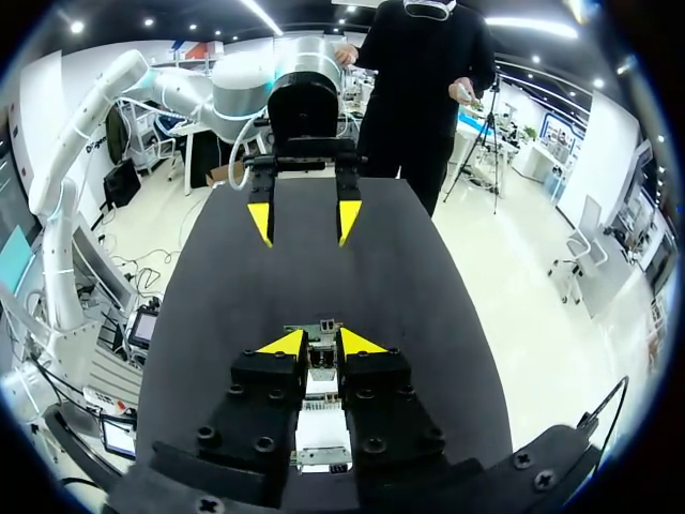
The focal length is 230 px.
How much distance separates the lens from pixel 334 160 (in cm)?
22.0

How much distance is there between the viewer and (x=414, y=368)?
1.065 feet

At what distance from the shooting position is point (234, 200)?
64.0cm

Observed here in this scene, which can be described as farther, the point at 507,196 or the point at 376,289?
the point at 507,196

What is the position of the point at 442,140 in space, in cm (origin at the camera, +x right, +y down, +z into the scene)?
(45.1, -43.9, 75.1)

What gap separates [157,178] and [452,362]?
12.084 ft

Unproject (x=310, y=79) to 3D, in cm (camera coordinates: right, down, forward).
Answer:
(-1.7, -15.0, 15.7)

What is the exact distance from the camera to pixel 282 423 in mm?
58

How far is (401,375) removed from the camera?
80 mm

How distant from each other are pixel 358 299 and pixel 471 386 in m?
0.28

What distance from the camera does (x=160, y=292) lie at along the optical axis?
4.131ft

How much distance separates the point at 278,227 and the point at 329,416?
43.7cm

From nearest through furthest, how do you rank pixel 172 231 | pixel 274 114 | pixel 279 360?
pixel 279 360 < pixel 274 114 < pixel 172 231

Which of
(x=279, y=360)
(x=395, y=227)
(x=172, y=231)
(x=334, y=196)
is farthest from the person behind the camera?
(x=172, y=231)

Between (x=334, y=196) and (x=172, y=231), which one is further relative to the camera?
(x=172, y=231)

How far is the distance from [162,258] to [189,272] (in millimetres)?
1473

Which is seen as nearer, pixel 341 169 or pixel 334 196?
pixel 341 169

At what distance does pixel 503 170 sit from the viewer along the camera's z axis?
2177mm

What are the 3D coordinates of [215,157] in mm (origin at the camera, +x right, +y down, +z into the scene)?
(-1219, -986, 2057)

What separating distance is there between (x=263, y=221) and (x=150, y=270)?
6.031 ft

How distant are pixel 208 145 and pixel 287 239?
6.918 feet

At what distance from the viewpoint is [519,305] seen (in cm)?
123.7

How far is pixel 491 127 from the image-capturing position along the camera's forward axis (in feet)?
5.80
